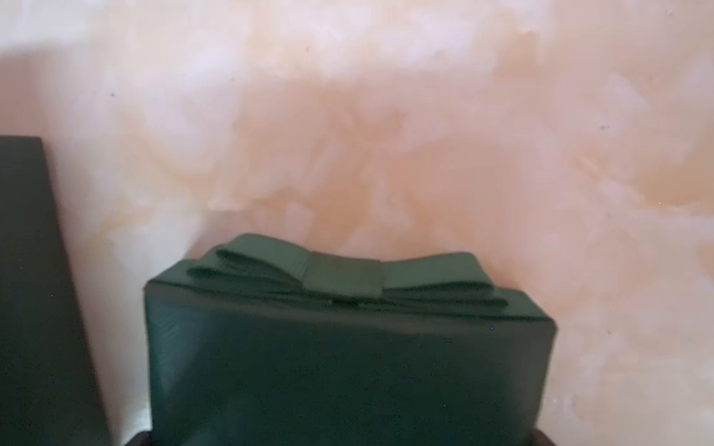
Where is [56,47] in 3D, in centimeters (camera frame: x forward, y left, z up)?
(9.9, 7.3, 4.0)

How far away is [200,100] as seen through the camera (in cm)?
10.1

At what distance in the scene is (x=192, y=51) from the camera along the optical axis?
0.327 feet

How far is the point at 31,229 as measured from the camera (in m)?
0.094

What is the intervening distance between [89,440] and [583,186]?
13.3 centimetres

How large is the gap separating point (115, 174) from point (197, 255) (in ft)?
0.091

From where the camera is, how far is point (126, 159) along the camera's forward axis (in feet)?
0.338

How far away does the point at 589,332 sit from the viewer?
0.361ft

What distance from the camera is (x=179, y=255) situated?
10.6 cm

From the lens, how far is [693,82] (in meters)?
0.102

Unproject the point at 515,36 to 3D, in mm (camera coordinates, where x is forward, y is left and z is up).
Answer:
(100, -36, 40)

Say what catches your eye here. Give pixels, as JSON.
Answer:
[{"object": "lid", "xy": [342, 373]}]

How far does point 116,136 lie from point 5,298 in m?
0.041

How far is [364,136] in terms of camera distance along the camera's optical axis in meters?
0.103

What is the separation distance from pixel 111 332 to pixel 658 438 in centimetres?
14.1
